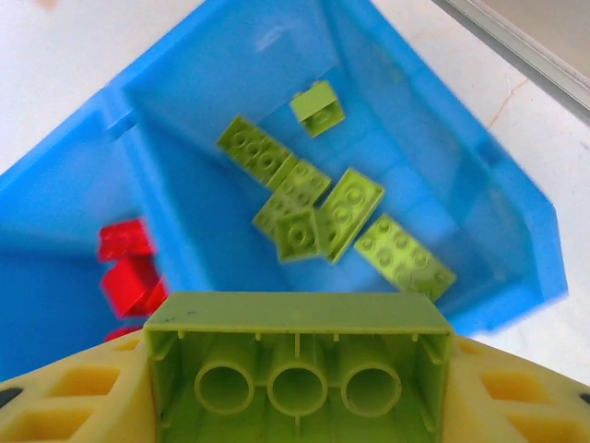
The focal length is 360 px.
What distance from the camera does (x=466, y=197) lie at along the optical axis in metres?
0.193

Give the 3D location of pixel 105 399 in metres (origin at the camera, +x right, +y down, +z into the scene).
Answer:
(-0.032, 0.030, 0.061)

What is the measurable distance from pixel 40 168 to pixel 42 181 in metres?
0.013

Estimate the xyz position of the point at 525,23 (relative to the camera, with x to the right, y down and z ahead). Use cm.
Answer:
(17.3, -14.7, 26.7)

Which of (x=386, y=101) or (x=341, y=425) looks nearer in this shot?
(x=341, y=425)

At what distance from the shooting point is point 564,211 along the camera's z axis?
22.8 centimetres

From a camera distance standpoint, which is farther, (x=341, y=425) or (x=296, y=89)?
(x=296, y=89)

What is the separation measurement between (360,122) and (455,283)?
0.449 feet

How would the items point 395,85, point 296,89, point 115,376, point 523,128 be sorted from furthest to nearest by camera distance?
point 296,89
point 523,128
point 395,85
point 115,376

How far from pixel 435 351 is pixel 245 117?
250 mm

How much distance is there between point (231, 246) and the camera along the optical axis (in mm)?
224

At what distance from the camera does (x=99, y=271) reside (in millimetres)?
330

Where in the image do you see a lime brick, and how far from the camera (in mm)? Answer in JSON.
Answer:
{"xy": [295, 369], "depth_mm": 84}

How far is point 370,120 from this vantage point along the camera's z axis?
0.278 metres

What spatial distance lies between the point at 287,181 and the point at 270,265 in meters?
0.065

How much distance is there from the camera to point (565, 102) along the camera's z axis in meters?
0.247

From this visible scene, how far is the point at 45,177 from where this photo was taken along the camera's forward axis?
250mm

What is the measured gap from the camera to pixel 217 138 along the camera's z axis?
29.3 cm
